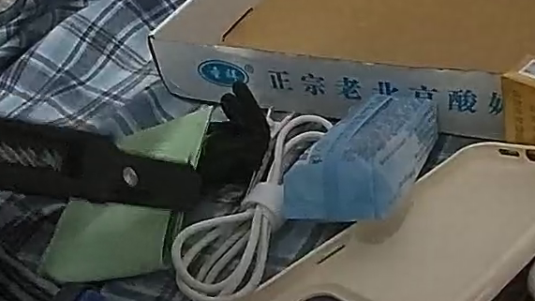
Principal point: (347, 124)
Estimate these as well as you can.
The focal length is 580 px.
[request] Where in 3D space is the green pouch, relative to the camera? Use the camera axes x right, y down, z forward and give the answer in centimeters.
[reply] (-10.2, 5.1, 21.9)
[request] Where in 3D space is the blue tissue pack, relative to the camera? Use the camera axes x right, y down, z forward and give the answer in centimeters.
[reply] (0.7, 1.7, 20.9)
